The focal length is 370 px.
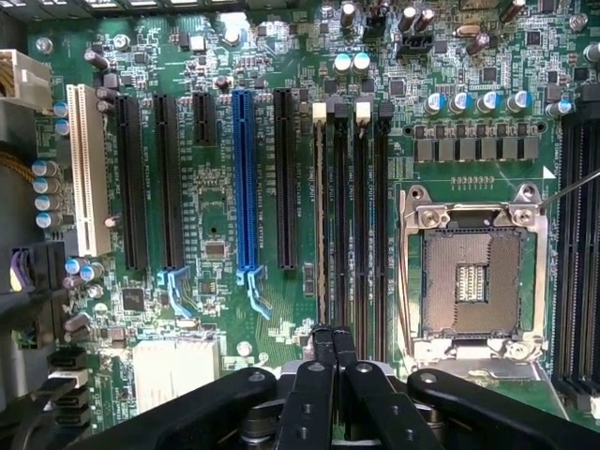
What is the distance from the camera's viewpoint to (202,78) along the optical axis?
0.190m

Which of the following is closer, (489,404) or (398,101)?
(489,404)

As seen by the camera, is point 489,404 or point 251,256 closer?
point 489,404

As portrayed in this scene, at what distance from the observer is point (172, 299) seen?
185mm

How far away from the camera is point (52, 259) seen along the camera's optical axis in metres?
0.192

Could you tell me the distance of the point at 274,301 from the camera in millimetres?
199

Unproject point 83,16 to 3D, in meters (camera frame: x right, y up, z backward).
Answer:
(-0.111, 0.110, -0.188)

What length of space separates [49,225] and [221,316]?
103 mm

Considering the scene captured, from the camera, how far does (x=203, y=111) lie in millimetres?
184

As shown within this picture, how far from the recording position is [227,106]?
0.191m

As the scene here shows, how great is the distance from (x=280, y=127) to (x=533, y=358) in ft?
0.580

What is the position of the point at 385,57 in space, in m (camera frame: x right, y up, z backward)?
(0.043, 0.086, -0.184)

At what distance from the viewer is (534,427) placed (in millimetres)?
79

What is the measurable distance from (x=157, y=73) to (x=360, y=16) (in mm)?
108

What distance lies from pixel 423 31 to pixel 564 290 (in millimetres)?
149

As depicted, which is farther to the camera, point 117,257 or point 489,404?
point 117,257

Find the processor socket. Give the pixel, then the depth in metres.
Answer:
(472, 280), 0.191 metres

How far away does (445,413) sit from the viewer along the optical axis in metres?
0.095
